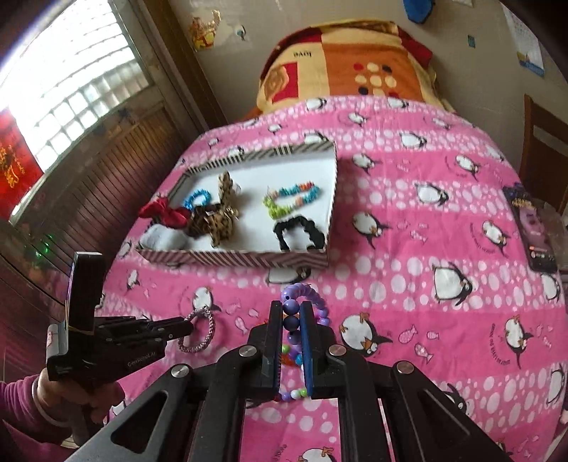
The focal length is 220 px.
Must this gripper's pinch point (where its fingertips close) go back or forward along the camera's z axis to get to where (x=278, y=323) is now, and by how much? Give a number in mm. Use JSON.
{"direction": "back", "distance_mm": 30}

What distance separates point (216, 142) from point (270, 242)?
1.359 feet

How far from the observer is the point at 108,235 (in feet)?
1.553

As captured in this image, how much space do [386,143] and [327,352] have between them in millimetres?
390

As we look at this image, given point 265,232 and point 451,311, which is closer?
point 451,311

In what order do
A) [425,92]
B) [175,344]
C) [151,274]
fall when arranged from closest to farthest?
[175,344] → [151,274] → [425,92]

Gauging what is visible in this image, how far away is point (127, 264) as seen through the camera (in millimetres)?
366

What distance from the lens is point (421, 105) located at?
1.138 ft

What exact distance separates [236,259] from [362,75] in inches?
21.97

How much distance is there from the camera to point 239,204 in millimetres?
353

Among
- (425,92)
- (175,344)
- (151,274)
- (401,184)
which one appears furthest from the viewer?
(425,92)

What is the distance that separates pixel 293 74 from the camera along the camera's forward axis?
1.530 ft

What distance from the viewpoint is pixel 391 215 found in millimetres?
261

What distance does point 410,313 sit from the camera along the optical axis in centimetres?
18.8

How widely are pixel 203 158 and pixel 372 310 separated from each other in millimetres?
510

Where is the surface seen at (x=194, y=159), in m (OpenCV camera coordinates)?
(-0.245, -0.247, 0.509)

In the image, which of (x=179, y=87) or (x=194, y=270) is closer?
(x=194, y=270)

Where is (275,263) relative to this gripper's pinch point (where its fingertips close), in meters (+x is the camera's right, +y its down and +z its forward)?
(-0.014, -0.023, 0.124)

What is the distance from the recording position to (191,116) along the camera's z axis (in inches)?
27.32

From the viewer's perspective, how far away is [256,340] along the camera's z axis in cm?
9.1

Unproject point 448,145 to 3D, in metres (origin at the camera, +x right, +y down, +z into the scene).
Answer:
(0.301, -0.198, 0.285)

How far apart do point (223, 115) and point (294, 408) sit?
103.0 cm

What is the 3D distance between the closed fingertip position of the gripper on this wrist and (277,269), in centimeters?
13.4

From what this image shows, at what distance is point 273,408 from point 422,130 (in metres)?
0.504

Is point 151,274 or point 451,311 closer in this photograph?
point 451,311

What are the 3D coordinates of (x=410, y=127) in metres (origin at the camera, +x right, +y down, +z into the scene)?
(0.249, -0.251, 0.334)

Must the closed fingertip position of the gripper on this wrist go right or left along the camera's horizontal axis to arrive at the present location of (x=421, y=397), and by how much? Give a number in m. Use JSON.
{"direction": "right", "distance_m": 0.045}
